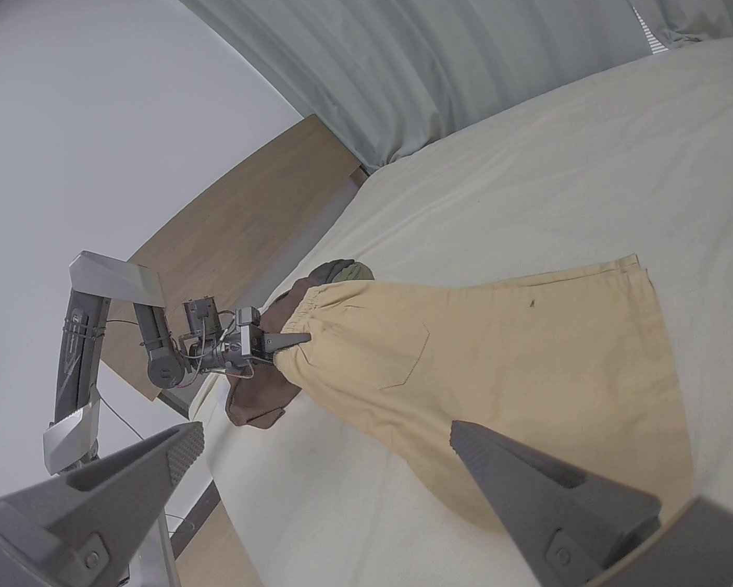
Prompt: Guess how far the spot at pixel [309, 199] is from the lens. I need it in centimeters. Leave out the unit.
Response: 121.2

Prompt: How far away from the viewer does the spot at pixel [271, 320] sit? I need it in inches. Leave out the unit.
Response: 24.2

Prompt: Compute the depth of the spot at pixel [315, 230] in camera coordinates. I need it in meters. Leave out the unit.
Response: 1.254

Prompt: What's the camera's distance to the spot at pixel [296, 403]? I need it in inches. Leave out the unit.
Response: 18.1

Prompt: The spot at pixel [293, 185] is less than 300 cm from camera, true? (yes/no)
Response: Yes

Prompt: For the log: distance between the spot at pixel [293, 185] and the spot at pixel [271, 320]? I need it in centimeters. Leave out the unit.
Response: 80.0

